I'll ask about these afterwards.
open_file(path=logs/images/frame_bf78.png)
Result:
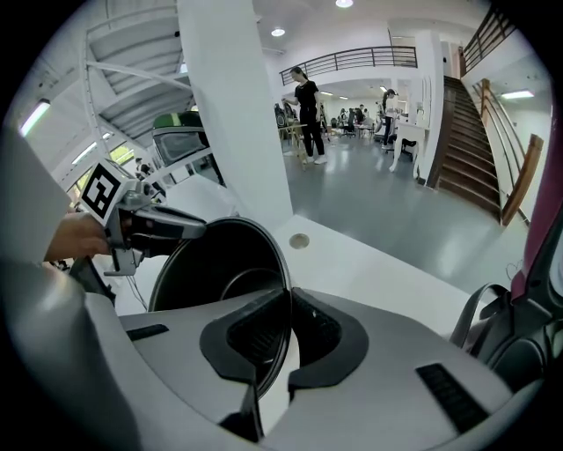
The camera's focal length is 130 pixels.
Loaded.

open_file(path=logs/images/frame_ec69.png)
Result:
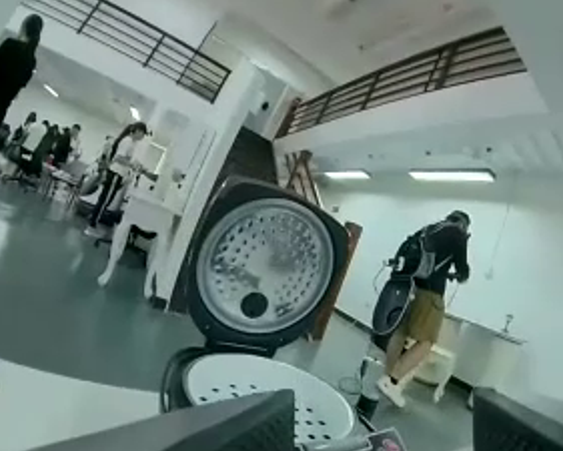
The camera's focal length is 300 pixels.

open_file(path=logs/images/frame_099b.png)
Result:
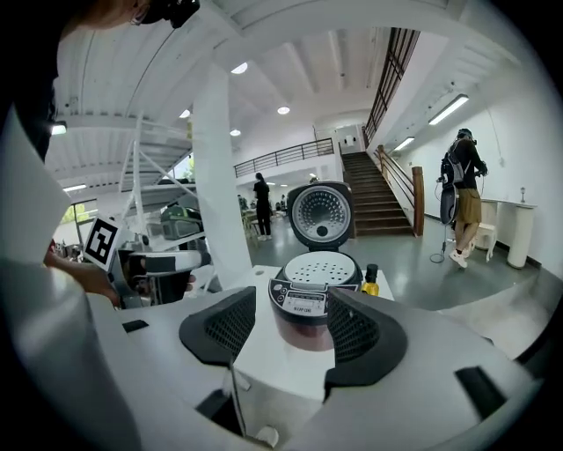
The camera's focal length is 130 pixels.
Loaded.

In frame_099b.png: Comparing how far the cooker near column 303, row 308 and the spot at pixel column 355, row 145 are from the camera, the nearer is the cooker near column 303, row 308.
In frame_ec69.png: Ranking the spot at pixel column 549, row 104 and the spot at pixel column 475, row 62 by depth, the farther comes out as the spot at pixel column 475, row 62.
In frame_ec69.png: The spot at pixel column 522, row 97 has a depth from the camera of 1791 mm.
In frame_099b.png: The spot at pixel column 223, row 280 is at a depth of 1060 mm.
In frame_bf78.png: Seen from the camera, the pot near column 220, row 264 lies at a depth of 199 mm.
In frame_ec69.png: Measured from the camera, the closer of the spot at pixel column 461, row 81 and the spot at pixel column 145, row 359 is the spot at pixel column 145, row 359.
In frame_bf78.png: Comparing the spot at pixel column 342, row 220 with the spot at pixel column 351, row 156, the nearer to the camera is the spot at pixel column 342, row 220.
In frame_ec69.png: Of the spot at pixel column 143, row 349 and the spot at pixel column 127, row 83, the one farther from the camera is the spot at pixel column 127, row 83.
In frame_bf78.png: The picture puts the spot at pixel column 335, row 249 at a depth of 338 mm.
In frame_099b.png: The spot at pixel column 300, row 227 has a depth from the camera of 568 mm.
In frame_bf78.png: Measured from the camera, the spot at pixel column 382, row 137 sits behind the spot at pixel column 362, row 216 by 1647 mm.
